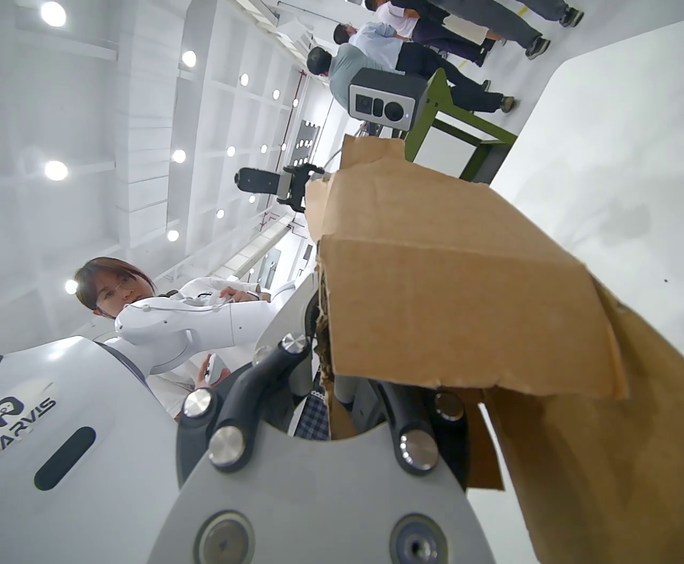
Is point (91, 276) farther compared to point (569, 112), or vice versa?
point (91, 276)

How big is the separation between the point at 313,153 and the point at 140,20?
13.510 feet

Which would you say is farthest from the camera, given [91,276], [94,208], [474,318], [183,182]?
[183,182]

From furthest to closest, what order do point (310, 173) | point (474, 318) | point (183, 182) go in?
point (183, 182) > point (310, 173) > point (474, 318)

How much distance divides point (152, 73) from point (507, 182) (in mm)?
4757

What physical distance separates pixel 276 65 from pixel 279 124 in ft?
3.93

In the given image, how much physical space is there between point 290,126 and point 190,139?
307.8 centimetres

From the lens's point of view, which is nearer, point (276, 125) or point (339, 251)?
point (339, 251)

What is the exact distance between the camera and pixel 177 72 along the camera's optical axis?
11.901 ft

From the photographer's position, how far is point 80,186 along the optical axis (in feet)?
10.31

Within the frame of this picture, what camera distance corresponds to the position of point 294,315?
100 millimetres

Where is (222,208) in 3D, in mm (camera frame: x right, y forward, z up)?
(-2430, 5486, 1273)

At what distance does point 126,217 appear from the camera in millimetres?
3724

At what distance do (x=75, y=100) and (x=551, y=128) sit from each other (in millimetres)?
4547

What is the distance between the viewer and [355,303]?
6.7 centimetres

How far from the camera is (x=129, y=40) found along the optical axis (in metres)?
2.92

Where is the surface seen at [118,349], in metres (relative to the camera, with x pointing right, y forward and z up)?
(-0.354, 0.399, -0.136)

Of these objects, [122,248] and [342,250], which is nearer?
[342,250]

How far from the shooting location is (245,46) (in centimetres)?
437.9

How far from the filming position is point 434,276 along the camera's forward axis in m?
0.07

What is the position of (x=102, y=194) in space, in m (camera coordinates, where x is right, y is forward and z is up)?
(-3.280, 3.432, 1.020)

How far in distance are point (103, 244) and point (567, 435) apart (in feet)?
16.57

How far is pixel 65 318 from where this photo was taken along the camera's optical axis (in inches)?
131.90
